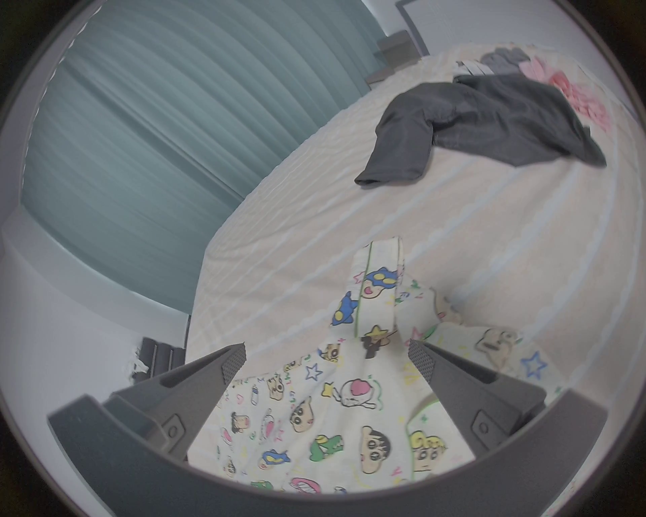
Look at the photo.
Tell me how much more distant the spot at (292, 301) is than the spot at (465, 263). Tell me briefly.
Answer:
Depth difference is 14.3 centimetres.
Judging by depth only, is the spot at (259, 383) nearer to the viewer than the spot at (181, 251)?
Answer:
Yes
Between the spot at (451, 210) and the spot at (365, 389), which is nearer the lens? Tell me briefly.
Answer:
That would be the spot at (365, 389).
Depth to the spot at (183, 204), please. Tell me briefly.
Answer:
111.3 centimetres.
